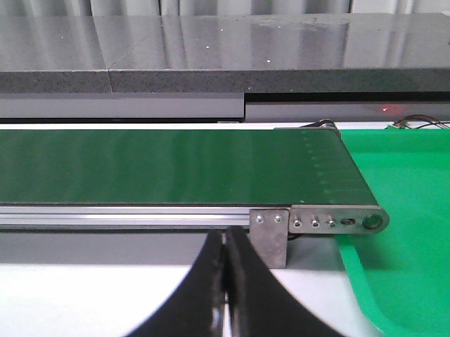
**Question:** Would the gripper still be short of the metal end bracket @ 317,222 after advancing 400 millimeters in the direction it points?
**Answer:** no

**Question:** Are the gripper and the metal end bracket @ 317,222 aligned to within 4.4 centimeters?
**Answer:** no

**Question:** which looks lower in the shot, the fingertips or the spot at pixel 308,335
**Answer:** In the shot, the spot at pixel 308,335 appears lower than the fingertips.

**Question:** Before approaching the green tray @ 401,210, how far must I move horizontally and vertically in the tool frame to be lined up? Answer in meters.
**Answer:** The alignment correction needed for the green tray @ 401,210 in the gripper's frame is 0.193 meters right and 0.117 meters down.

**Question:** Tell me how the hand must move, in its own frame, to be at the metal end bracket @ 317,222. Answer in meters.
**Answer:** Shift 0.075 meters right, 0.079 meters down and 0.155 meters forward.

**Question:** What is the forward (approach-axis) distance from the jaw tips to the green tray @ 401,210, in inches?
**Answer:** That'd be 9.7 inches.

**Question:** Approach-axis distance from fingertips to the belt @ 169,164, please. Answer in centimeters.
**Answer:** Looks like 22.8 centimeters.

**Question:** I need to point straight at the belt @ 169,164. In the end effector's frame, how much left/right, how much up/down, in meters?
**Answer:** The sideways and vertical offset from the gripper's axis to the belt @ 169,164 is 0.058 meters left and 0.056 meters down.

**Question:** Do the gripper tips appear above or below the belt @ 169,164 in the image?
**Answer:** The gripper tips appear below the belt @ 169,164 in the image.

